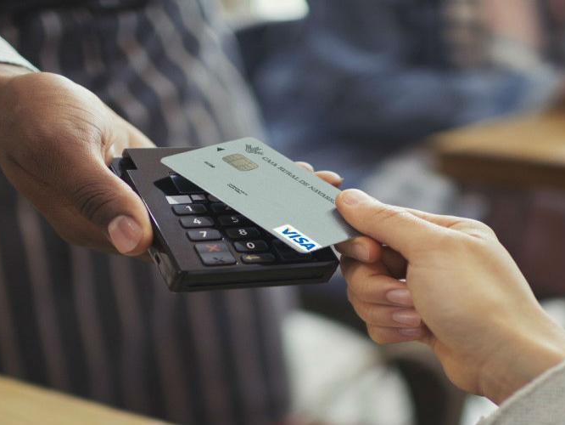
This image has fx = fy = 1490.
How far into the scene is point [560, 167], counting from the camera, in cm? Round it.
123 cm
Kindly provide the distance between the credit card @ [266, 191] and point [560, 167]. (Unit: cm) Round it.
57 cm
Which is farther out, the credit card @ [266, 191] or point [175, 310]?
Point [175, 310]
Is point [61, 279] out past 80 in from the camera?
No
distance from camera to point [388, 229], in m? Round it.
0.69 m
